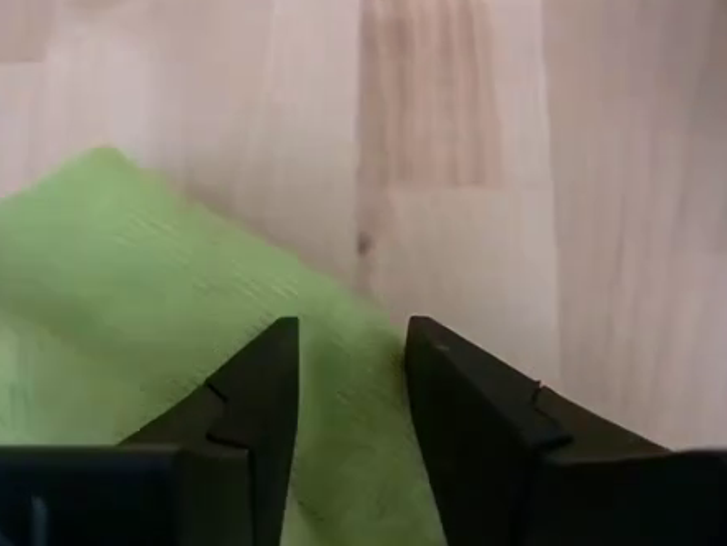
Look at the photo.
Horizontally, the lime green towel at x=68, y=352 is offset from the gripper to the left.
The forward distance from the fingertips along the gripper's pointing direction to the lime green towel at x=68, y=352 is 1.9 centimeters.
